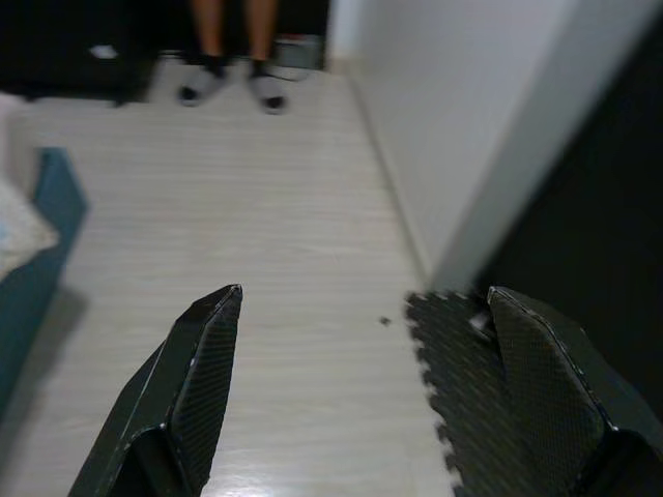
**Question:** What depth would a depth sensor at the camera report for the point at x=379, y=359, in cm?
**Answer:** 93.1

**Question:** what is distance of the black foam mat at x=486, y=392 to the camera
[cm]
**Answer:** 88.9

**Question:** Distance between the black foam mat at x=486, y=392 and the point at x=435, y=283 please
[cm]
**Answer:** 27.7

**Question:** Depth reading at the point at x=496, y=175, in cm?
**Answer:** 80.7

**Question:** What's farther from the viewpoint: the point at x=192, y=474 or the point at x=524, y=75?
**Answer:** point at x=524, y=75

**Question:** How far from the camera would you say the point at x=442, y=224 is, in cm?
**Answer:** 95.5

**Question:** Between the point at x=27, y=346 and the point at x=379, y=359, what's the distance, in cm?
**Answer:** 76.0

